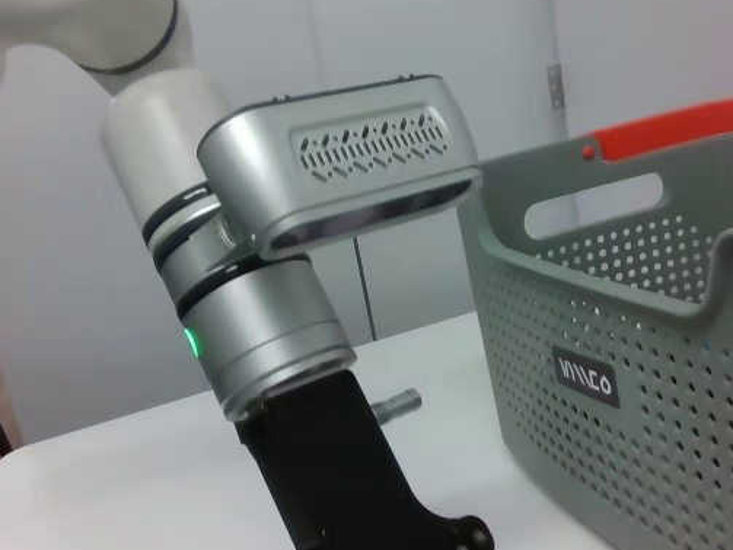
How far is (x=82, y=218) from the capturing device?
3.014 feet

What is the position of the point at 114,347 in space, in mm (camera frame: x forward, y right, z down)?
(953, -273, 78)

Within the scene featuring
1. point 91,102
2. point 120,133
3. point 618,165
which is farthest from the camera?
point 91,102

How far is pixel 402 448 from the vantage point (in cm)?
65.0

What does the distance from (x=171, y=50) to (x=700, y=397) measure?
11.67 inches

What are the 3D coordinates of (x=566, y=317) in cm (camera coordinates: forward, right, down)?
(45.3, 10.2, 2.2)

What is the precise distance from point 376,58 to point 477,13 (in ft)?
0.38

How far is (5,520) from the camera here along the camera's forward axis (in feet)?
2.17

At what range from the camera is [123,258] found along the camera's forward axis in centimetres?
93.5

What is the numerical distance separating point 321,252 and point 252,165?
25.82 inches

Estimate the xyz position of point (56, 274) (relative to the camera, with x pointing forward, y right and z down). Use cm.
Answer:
(92.6, -32.6, -0.1)

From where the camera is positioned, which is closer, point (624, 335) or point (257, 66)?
point (624, 335)

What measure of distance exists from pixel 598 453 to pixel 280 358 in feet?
0.66

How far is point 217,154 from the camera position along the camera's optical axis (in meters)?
0.33

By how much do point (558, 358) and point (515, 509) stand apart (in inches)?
4.79

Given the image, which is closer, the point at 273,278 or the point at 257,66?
the point at 273,278

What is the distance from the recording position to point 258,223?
0.32 metres

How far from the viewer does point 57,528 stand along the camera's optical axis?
63.0 cm

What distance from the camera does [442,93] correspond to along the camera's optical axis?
365 mm

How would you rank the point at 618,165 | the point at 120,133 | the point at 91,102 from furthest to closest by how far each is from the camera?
1. the point at 91,102
2. the point at 618,165
3. the point at 120,133

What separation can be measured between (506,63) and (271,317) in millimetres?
673

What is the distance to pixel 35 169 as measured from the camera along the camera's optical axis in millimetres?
901
